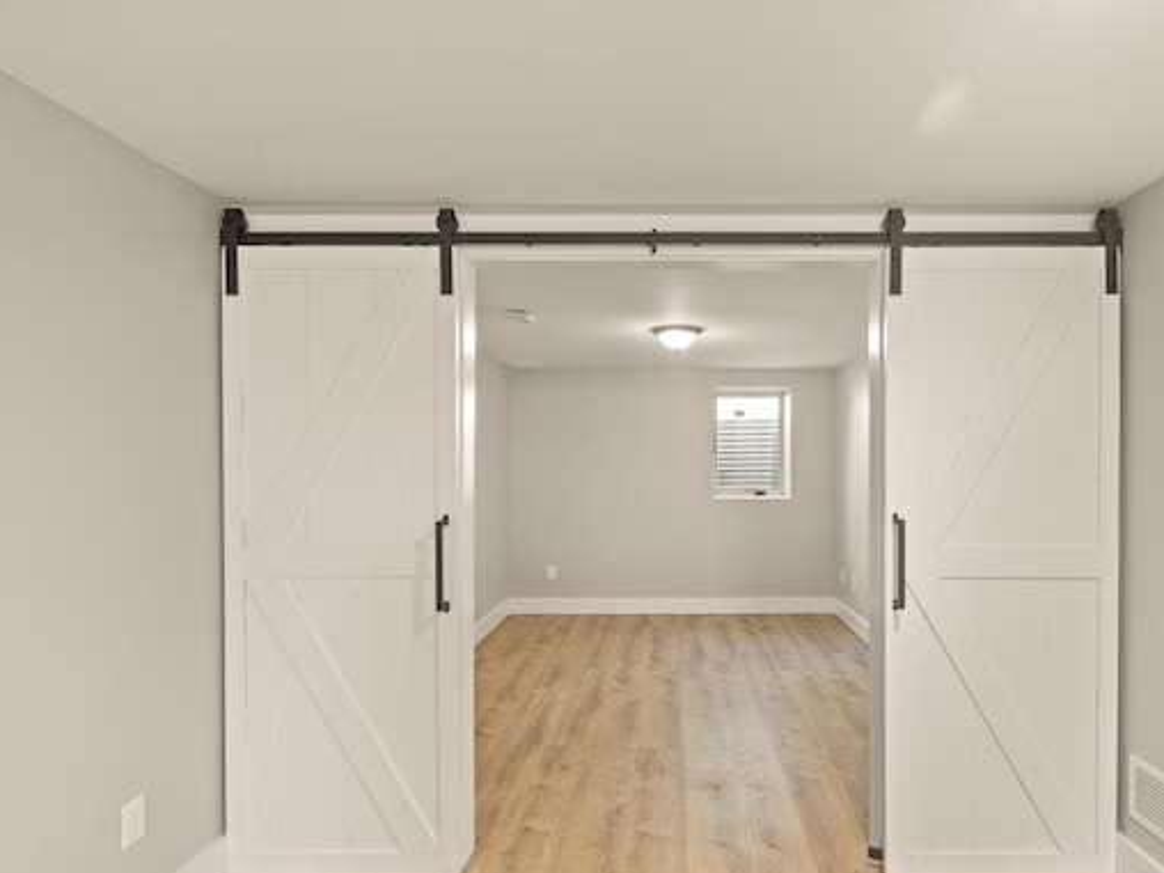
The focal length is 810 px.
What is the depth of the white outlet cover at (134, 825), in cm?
229.1
